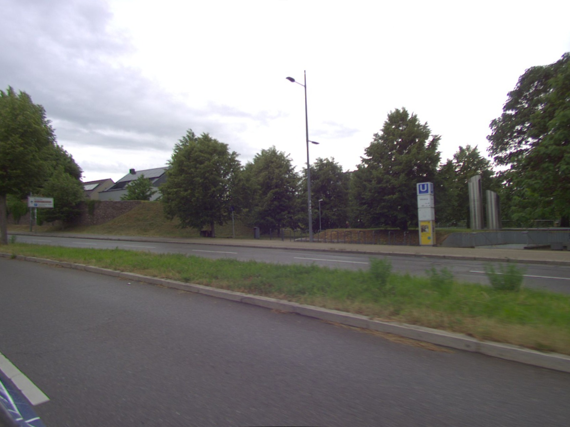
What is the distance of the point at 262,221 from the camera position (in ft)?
110

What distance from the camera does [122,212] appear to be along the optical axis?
130 ft

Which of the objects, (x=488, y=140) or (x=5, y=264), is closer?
(x=5, y=264)

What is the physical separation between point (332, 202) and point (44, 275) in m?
33.6

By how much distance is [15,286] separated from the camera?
26.6ft

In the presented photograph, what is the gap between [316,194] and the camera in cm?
3998

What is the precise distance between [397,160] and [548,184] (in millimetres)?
11466

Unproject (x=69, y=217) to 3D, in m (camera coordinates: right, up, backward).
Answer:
(-24.94, -0.51, -41.15)

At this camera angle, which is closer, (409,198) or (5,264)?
(5,264)

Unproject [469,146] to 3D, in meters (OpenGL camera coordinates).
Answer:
(19.58, 6.90, -37.64)

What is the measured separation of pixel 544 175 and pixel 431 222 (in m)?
6.02

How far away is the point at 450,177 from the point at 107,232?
32.0m

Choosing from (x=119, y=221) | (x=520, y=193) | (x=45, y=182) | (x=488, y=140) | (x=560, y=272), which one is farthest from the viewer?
(x=119, y=221)

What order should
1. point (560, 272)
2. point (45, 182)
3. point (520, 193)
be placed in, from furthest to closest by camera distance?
point (520, 193) > point (45, 182) > point (560, 272)

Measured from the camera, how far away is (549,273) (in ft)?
31.0

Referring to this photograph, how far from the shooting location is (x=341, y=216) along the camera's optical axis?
38.5 metres

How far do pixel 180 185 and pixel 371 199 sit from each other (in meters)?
14.2

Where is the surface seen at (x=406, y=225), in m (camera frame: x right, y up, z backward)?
(8.65, -0.82, -25.24)

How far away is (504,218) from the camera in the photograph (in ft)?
102

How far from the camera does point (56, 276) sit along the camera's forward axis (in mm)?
9526

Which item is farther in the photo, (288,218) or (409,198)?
(288,218)

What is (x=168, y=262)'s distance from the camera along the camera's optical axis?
10.3 m

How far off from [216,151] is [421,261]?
2019 cm
